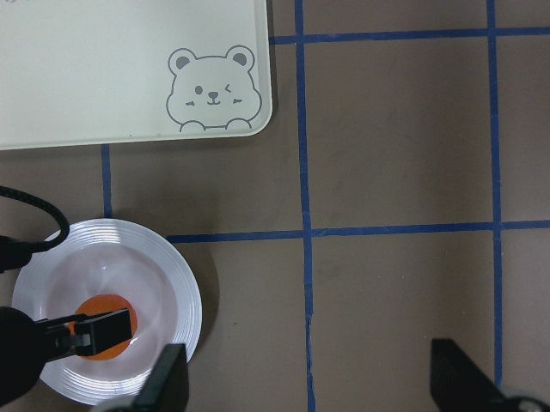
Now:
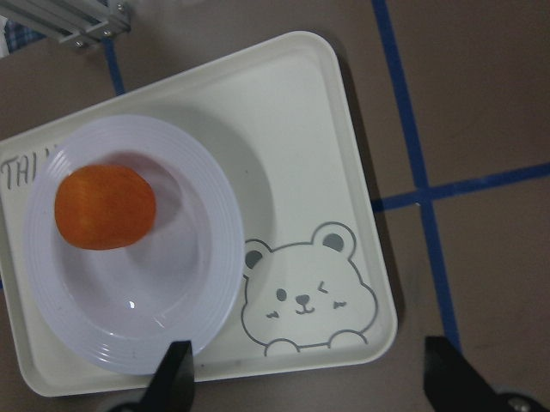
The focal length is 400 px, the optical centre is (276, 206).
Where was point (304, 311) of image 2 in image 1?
[213, 103]
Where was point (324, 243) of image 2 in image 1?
[234, 58]
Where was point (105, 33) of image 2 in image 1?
out of view
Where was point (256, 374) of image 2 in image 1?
[172, 140]
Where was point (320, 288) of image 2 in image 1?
[226, 88]
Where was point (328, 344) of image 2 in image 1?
[225, 127]
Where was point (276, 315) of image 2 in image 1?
[192, 104]
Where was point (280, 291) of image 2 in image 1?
[198, 87]
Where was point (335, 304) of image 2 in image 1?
[234, 100]
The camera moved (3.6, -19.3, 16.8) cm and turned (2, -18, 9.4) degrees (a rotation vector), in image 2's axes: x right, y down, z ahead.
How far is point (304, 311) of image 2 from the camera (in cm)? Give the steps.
Same point in image 1: (213, 103)
Lens distortion: small
Without the rotation = (213, 103) rotated by (-2, 18, -9.4) degrees = (324, 120)
Parallax in y = 120 - 311 = -191 px
Pixels from centre = 120 - 206 = -86 px
Depth = (focal length * move down - pixels from centre * move ahead) / parallax = (400 * (-19.3) - (-86) * 16.8) / (-191) = (-7720 - (-1444.8)) / (-191) = -6275.2 / (-191) = 32.9 cm
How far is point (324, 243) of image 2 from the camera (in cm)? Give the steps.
Same point in image 1: (234, 58)
Lens distortion: small
Without the rotation = (234, 58) rotated by (-2, 18, -9.4) degrees = (338, 71)
Parallax in y = 71 - 243 = -172 px
Pixels from centre = 71 - 206 = -135 px
Depth = (focal length * move down - pixels from centre * move ahead) / parallax = (400 * (-19.3) - (-135) * 16.8) / (-172) = (-7720 - (-2268)) / (-172) = -5452 / (-172) = 31.7 cm
